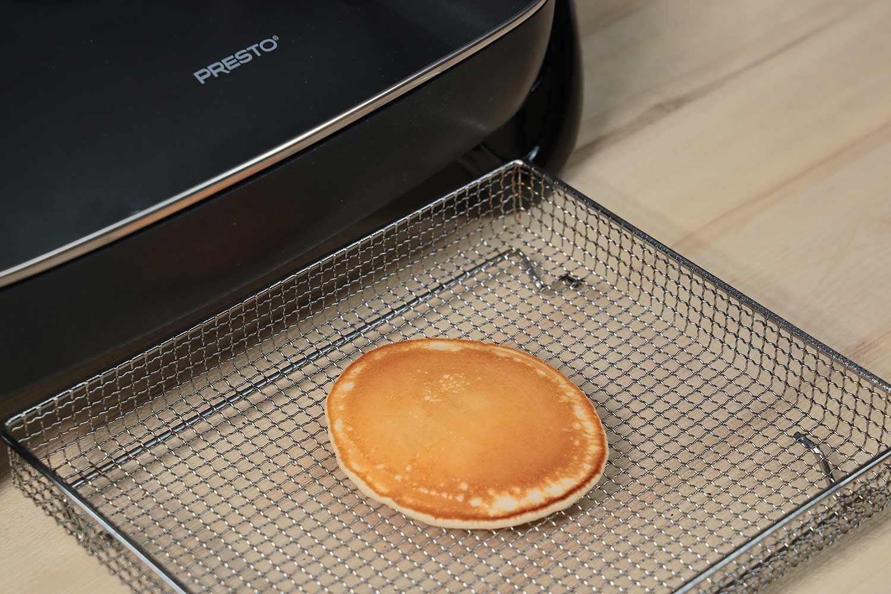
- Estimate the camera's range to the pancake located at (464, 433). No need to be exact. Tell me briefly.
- 614 mm, roughly.
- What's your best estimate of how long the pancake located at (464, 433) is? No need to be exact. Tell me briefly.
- close to 110 mm
